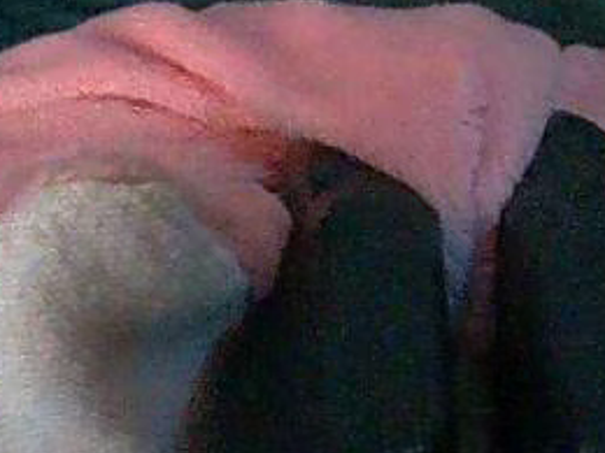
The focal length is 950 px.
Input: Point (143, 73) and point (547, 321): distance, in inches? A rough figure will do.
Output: 2 in
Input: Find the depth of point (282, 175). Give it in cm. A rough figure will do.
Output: 9 cm
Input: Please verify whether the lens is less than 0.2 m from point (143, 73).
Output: yes
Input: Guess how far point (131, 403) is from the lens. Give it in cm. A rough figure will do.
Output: 7 cm
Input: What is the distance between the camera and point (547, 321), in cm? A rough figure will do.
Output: 7 cm
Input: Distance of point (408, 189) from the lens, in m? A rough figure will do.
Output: 0.08 m
